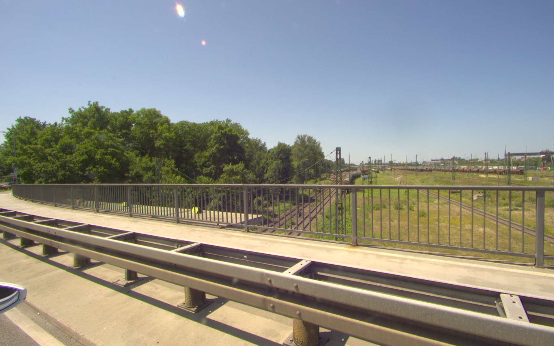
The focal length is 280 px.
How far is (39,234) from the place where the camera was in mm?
4611

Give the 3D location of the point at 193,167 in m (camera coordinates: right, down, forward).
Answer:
(-20.29, -2.61, 68.23)

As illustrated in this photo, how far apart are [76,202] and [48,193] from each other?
13.2ft

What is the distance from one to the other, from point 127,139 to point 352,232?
51.2 m

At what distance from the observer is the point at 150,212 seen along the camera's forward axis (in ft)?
30.2

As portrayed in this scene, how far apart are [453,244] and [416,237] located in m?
4.35

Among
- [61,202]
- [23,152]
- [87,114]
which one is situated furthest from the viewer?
[87,114]

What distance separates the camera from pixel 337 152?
76.7 feet

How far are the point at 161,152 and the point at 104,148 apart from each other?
18.2 metres

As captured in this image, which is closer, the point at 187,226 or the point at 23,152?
the point at 187,226

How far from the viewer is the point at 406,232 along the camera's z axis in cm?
4077

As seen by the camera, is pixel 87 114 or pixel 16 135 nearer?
pixel 16 135

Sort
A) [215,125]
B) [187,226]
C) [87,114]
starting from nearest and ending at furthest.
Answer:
[187,226]
[87,114]
[215,125]

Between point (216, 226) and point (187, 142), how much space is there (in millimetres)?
69999

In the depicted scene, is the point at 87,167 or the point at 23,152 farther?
the point at 23,152

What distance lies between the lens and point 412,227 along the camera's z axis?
4340 centimetres

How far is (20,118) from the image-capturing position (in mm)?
55351

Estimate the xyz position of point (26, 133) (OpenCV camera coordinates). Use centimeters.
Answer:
(-3840, -654, 4327)

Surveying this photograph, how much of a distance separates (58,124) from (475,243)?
64.6m

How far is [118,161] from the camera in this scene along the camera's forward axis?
166 feet

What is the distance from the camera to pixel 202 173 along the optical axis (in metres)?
68.8

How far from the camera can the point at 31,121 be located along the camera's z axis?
53567mm

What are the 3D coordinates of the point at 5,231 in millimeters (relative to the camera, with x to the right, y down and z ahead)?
(-6429, 1216, 6689)
